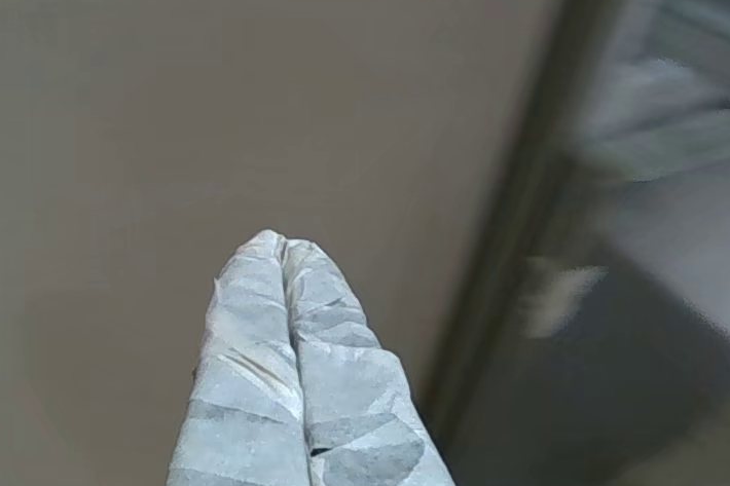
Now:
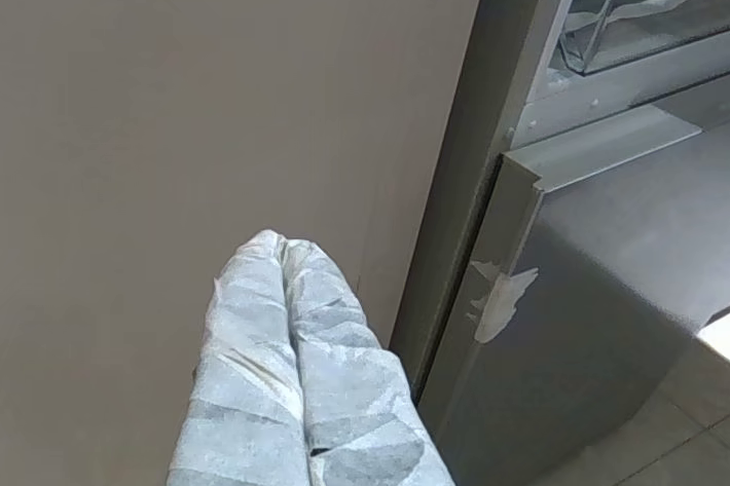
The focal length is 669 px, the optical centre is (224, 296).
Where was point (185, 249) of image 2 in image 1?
[254, 223]
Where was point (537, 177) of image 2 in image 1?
[600, 177]
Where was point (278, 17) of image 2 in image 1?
[359, 5]
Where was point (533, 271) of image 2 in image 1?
[597, 269]
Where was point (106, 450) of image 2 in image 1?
[163, 413]
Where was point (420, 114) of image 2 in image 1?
[487, 107]
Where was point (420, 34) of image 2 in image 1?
[494, 28]
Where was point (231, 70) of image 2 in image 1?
[312, 53]
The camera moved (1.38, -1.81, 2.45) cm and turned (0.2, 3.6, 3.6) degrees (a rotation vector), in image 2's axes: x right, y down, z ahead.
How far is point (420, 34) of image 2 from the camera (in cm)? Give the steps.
Same point in image 1: (494, 28)
Lens distortion: small
With the camera's turn undone = (494, 28) rotated by (-0.2, -3.6, -3.6) degrees = (429, 22)
Disparity in y = 22 - 34 = -12 px
Pixels from centre = 22 - 296 = -274 px
Depth = (focal length · move down - pixels from centre · move ahead) / disparity = (669 · (-1.81) - (-274) · 2.45) / (-12) = (-1210.89 - (-671.3)) / (-12) = -539.59 / (-12) = 45.0 cm
